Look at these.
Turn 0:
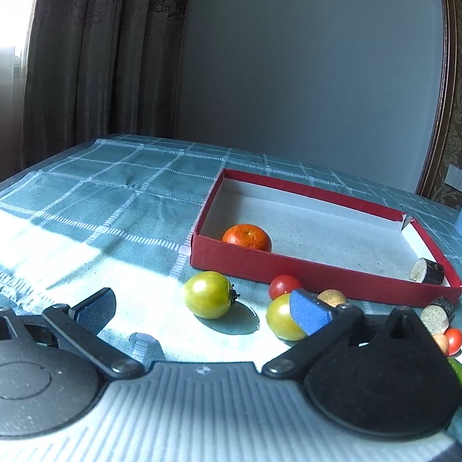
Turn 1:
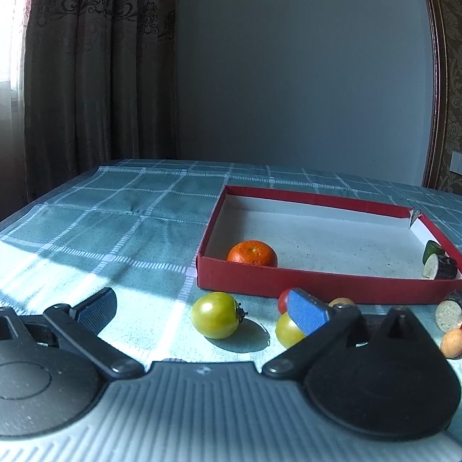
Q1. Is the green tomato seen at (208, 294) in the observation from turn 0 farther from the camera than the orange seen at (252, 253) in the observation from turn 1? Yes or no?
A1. no

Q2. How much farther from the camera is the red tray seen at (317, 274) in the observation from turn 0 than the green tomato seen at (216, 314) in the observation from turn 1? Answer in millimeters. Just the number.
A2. 35

